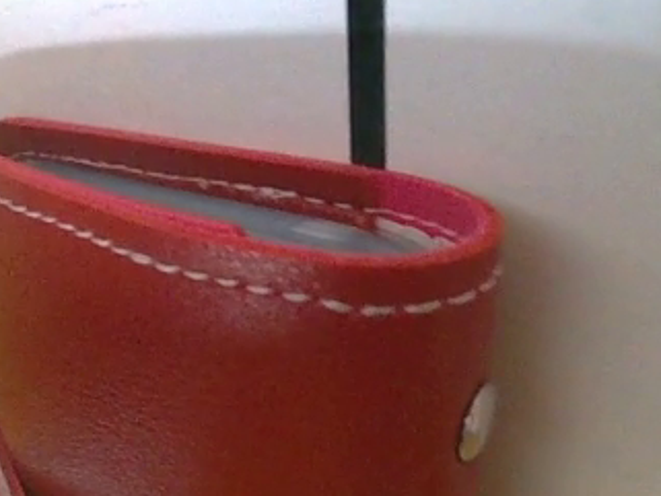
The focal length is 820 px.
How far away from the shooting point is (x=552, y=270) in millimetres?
72

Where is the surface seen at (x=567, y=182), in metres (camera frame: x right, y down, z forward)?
(0.019, -0.005, 0.069)

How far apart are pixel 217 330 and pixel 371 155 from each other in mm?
24

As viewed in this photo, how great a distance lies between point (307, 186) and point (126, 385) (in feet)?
0.084

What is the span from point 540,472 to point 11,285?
0.057 m

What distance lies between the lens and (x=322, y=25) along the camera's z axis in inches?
3.03

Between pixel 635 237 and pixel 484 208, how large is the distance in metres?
0.012

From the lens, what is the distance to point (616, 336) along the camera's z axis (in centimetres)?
7.0

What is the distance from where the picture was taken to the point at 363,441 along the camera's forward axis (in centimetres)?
6.4

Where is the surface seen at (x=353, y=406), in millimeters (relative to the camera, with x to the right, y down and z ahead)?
(2, 12, 63)

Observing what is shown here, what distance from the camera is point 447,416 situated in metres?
0.066

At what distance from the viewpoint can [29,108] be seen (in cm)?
10.4

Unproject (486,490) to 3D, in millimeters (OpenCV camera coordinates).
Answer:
(16, 25, 82)

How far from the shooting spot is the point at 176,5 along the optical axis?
86mm

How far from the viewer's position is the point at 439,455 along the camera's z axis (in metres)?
0.066

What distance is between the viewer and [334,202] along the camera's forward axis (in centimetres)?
7.8

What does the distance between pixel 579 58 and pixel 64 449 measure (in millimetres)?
62

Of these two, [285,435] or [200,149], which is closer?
[285,435]
